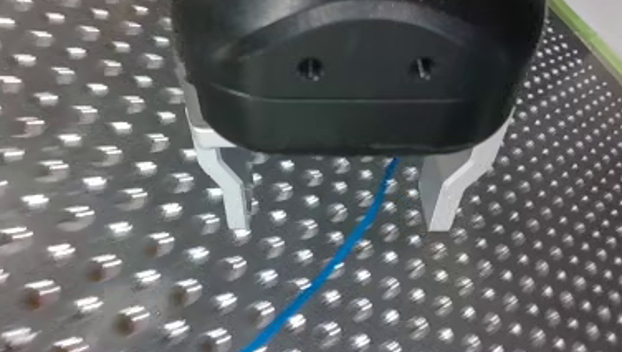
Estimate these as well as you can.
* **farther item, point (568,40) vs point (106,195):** Point (568,40)
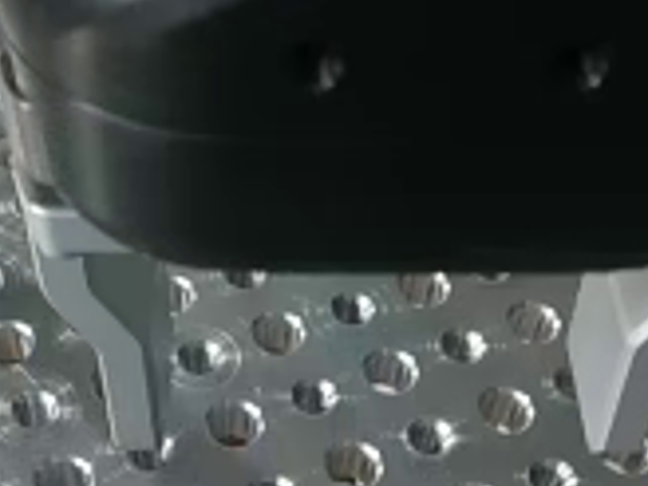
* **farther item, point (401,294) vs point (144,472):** Point (401,294)
